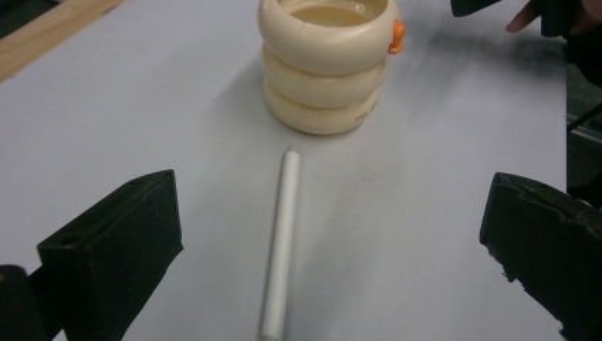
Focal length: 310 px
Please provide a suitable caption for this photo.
A slender white object lies on a pale tabletop near a cream-coloured ringed container, viewed from a gripper-mounted camera.
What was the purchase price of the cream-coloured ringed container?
The purchase price of the container cannot be determined from the photo.
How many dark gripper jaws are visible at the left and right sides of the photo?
Two dark gripper jaws are visible, one on each side.
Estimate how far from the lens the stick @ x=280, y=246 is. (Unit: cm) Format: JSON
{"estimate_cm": 20.7}
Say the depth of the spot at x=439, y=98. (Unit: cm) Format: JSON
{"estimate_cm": 30.1}
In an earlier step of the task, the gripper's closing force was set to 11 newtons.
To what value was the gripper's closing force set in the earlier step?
The gripper's closing force was set to 11 newtons.
